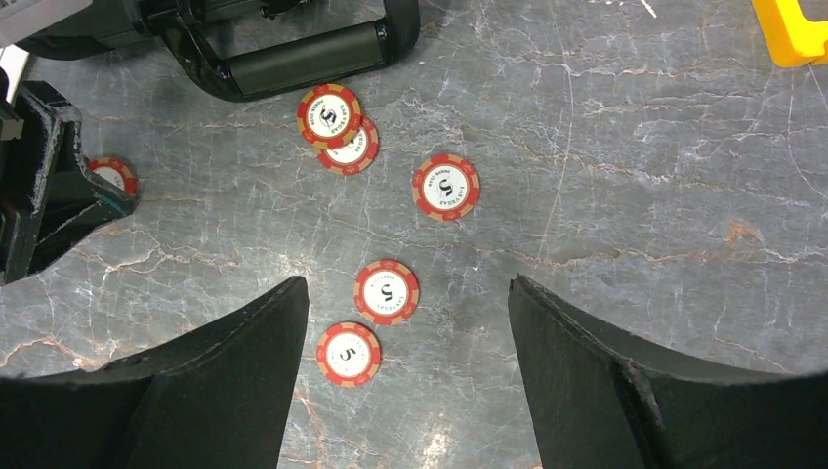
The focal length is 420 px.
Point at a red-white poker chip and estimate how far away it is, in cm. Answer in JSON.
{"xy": [387, 287], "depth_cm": 25.5}
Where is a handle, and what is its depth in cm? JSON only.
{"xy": [343, 53], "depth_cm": 24.0}
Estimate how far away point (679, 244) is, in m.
0.243
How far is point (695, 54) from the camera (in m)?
0.242
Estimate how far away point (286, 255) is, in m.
0.264
